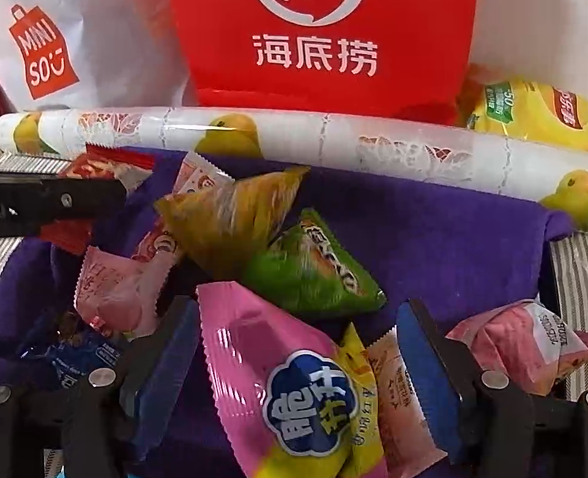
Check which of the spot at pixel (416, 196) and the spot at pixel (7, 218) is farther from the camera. the spot at pixel (416, 196)
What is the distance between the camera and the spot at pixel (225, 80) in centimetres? roughly 28.7 centimeters
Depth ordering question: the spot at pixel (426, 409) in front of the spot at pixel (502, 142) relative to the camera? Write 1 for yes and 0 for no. 1
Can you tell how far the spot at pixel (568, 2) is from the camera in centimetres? roughly 22.1 centimeters
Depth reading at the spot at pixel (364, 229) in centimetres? roughly 24.3 centimeters
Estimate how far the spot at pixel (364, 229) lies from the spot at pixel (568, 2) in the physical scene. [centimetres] roughly 28.7 centimeters
